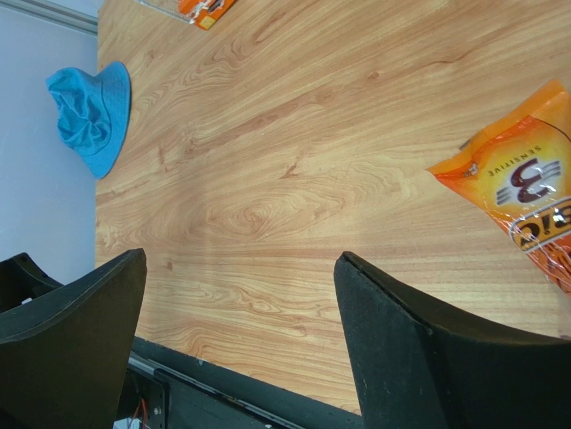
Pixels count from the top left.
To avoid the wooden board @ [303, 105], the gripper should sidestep left.
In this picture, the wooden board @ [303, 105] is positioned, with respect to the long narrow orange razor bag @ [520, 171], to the left.
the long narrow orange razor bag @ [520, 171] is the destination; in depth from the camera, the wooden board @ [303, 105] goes closer
